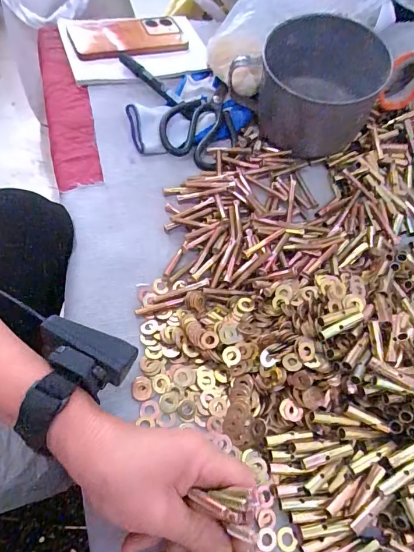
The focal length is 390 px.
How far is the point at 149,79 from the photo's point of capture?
20.06 inches

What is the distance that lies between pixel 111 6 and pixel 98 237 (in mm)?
630

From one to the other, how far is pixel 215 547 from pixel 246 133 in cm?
43.4

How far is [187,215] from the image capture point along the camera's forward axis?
421mm

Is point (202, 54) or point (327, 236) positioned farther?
point (202, 54)

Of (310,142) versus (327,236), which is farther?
(310,142)

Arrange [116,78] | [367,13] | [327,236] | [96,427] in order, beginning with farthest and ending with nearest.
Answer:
1. [367,13]
2. [116,78]
3. [327,236]
4. [96,427]

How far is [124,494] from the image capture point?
23.1 centimetres

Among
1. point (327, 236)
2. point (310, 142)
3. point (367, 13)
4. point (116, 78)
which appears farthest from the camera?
point (367, 13)

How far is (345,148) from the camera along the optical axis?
1.619 feet

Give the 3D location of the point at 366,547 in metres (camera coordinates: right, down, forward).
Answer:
(0.120, 0.205, 0.288)

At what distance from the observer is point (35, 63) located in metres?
0.86

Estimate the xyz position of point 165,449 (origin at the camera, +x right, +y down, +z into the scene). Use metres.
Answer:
(-0.027, 0.112, 0.246)

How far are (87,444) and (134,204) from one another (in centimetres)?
25.7

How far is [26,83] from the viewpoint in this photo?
0.93 metres

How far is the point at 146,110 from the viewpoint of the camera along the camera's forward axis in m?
0.48

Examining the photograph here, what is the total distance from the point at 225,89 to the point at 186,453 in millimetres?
434

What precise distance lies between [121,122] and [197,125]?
0.09 meters

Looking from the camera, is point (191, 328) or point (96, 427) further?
point (191, 328)

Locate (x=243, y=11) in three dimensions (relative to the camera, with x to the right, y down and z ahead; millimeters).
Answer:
(41, -301, 451)

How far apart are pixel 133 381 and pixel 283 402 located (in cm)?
13.1

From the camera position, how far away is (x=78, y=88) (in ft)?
1.65

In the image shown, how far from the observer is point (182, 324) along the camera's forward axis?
14.14 inches
